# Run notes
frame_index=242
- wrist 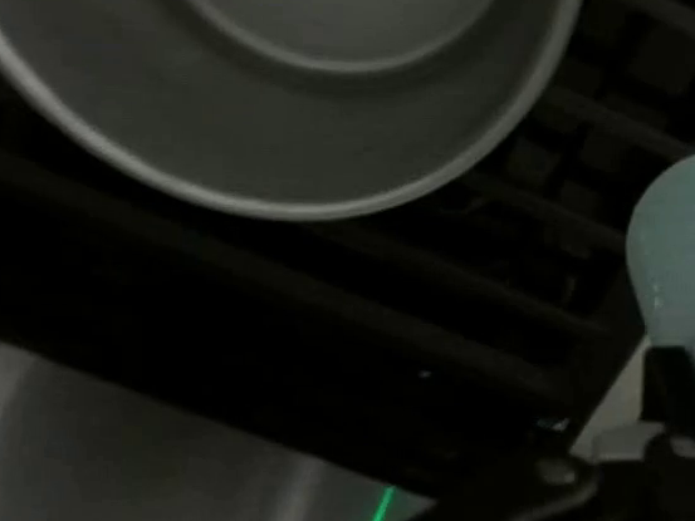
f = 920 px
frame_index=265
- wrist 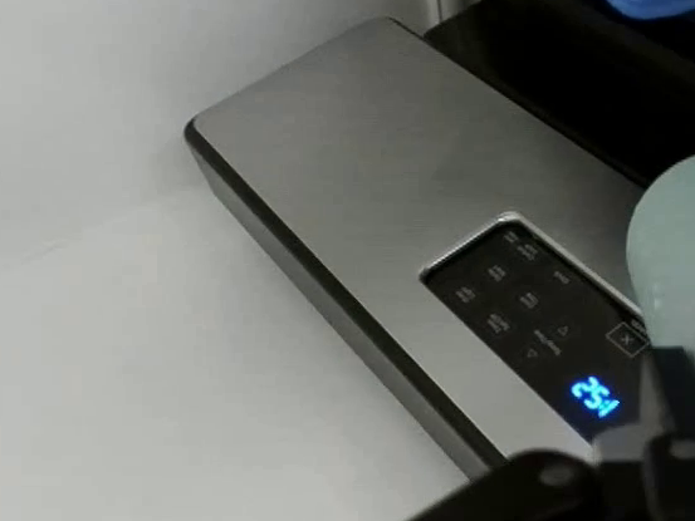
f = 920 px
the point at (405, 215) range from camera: 52 cm
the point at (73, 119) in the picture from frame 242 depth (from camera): 31 cm
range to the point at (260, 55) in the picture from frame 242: 39 cm
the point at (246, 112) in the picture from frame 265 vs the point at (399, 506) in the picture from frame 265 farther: the point at (246, 112) in the picture from frame 265
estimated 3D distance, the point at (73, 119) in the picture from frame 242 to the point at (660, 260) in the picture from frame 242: 20 cm
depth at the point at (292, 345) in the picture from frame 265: 60 cm
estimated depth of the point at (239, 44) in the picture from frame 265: 69 cm
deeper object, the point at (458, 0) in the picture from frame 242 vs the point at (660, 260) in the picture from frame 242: the point at (458, 0) in the picture from frame 242
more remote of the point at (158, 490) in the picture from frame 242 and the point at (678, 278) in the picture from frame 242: the point at (158, 490) in the picture from frame 242
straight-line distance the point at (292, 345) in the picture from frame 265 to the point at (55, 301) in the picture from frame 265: 18 cm
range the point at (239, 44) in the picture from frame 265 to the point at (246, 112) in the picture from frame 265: 9 cm
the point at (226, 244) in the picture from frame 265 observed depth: 69 cm
